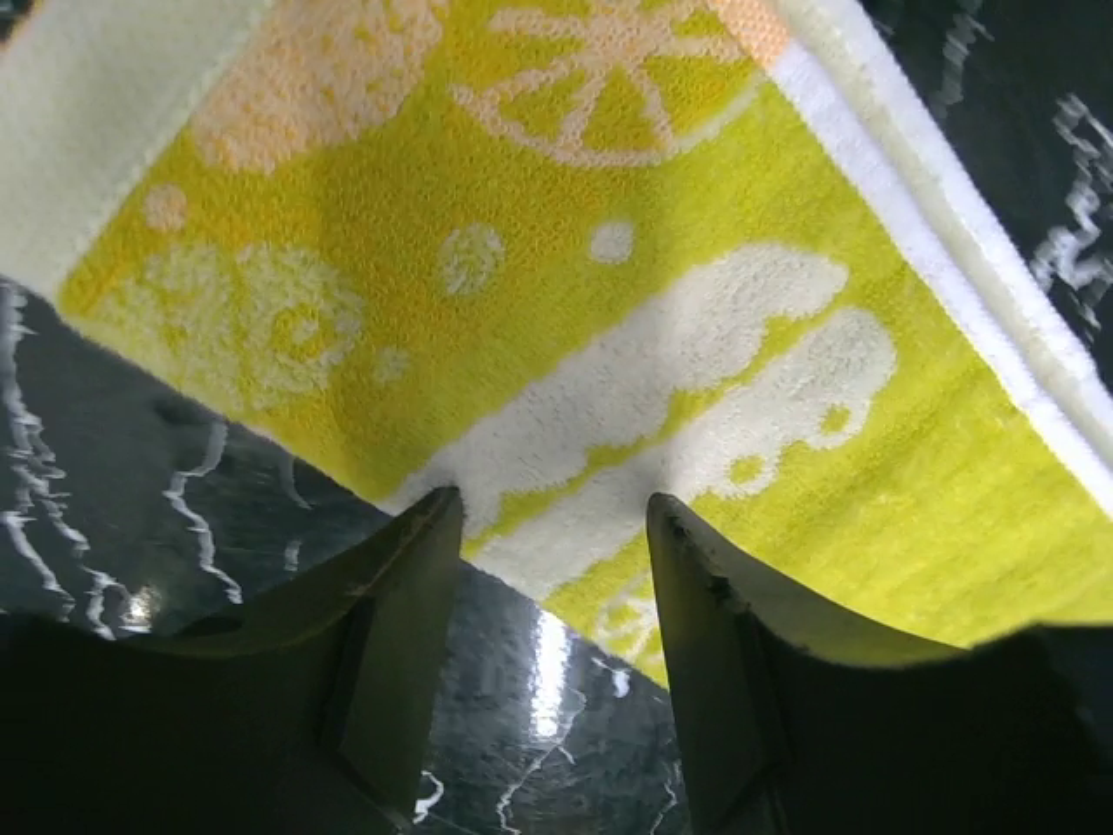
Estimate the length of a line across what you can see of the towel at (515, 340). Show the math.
Actual size ≈ 18.8 cm
Endpoints: (94, 340), (1016, 340)
Size in the image = 1016 - 94 = 922 px
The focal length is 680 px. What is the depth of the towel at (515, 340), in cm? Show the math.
Depth = focal length · actual size / size in the image = 680 · 18.8 / 922 = 13.9 cm
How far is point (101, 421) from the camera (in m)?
0.131
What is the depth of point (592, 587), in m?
0.168
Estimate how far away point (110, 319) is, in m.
0.122
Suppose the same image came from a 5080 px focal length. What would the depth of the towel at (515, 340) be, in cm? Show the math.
Depth = focal length · actual size / size in the image = 5080 · 18.8 / 922 = 103.6 cm
